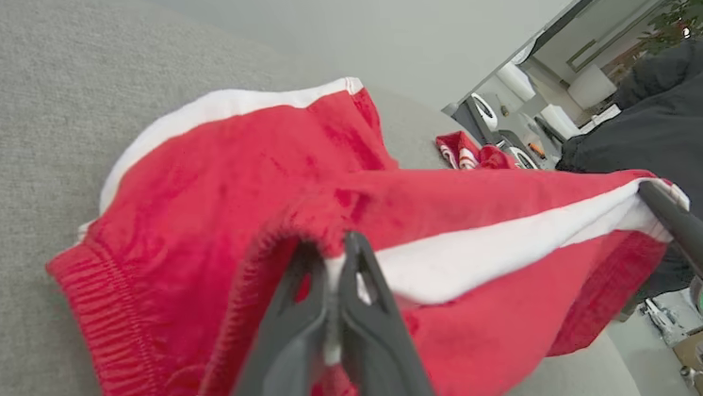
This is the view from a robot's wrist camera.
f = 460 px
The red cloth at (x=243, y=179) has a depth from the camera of 22.0 centimeters.
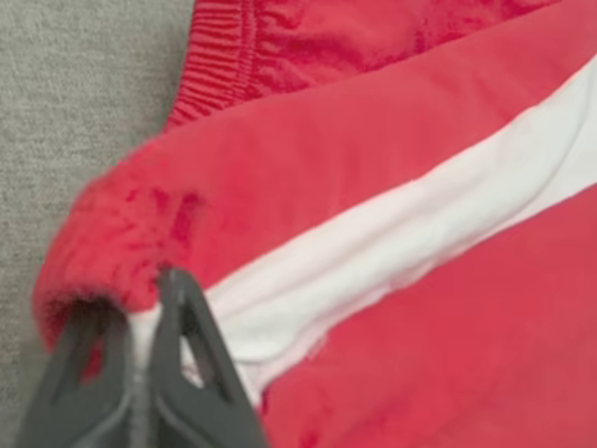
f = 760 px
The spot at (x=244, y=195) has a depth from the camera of 13.9 centimeters.
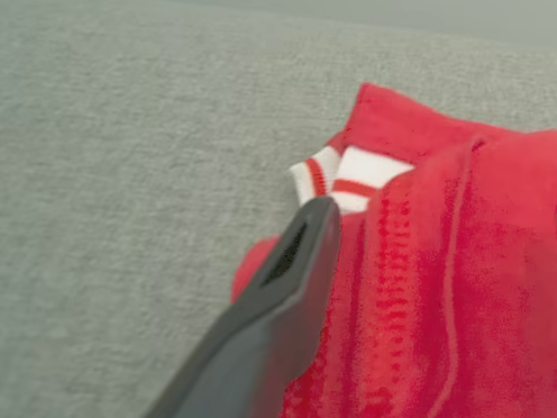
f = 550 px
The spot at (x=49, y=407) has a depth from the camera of 13.2 centimeters.
